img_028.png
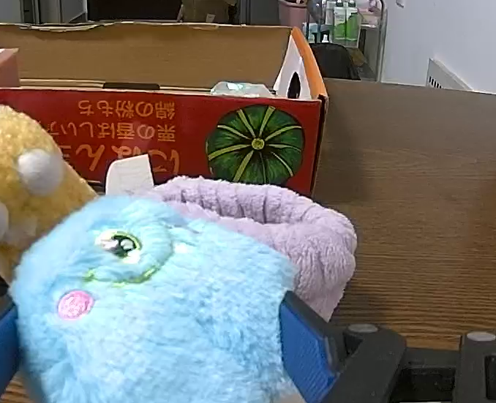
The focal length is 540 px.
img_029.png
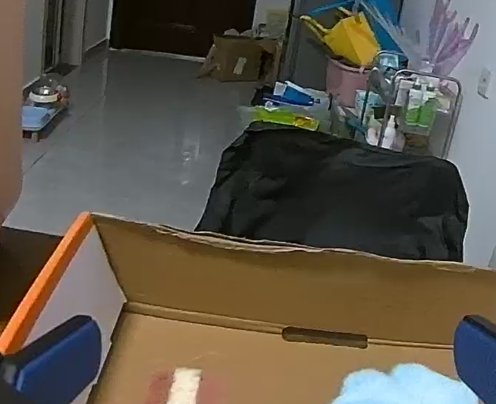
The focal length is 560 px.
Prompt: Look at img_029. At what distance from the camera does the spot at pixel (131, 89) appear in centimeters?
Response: around 352.6 cm

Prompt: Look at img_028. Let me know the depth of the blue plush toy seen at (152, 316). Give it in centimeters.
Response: around 12.1 cm

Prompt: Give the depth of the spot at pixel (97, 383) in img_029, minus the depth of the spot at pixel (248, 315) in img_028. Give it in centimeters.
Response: 16.8 cm

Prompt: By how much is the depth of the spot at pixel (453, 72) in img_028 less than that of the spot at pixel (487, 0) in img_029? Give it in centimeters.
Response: 30.7 cm

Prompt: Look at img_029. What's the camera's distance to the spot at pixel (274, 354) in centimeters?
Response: around 34.9 cm

